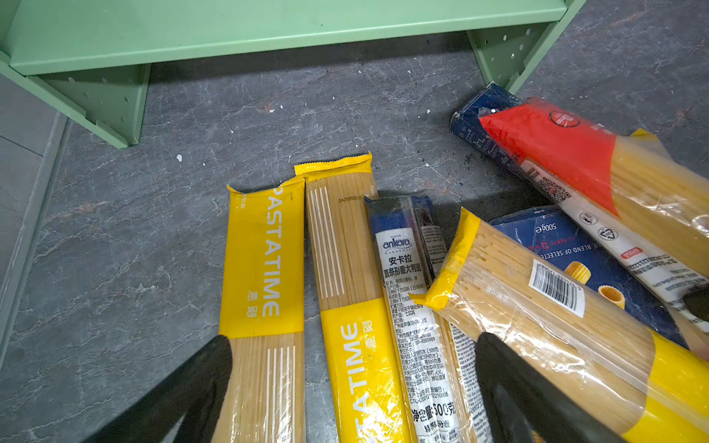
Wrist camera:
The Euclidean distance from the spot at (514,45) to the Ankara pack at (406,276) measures 0.29 metres.
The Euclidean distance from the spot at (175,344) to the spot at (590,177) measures 0.40 metres.
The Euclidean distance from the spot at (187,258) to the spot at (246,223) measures 0.08 metres.
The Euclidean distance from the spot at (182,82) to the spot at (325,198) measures 0.28 metres.
